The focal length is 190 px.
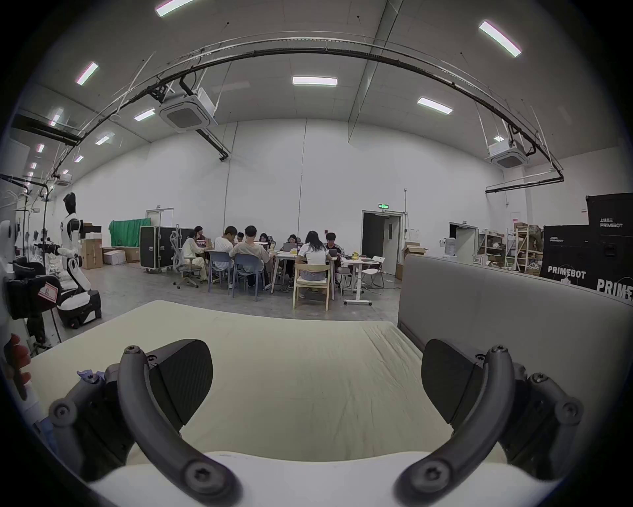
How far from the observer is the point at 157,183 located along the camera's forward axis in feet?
18.503

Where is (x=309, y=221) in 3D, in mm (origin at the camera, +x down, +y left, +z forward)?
(-1048, 231, 5982)

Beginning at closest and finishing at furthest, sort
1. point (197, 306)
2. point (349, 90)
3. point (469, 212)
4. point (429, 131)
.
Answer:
point (197, 306) < point (349, 90) < point (429, 131) < point (469, 212)

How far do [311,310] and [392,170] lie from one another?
18.656 ft

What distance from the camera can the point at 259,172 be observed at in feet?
19.067

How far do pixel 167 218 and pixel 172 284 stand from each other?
4181mm

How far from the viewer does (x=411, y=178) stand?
5984 millimetres

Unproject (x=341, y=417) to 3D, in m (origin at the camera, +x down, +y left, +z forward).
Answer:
(0.535, -0.084, 0.462)

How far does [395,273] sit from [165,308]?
6.634 m

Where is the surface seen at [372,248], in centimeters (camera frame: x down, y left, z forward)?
(-21.8, -207.6, 675.7)

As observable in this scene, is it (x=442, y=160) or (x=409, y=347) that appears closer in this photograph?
(x=409, y=347)

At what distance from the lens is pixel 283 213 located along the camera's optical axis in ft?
19.479

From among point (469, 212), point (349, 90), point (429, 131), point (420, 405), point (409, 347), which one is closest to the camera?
point (420, 405)

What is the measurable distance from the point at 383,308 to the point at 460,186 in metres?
6.884

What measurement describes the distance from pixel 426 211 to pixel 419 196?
23.34 inches

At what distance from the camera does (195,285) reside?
3366 mm

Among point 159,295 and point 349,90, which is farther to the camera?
point 349,90

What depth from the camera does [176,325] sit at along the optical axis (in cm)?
92.6

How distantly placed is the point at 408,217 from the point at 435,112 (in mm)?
3923

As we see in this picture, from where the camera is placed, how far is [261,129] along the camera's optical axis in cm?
568.6

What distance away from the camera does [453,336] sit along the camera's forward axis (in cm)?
61.9

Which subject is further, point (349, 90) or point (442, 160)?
point (442, 160)

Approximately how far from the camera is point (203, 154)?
18.588 ft
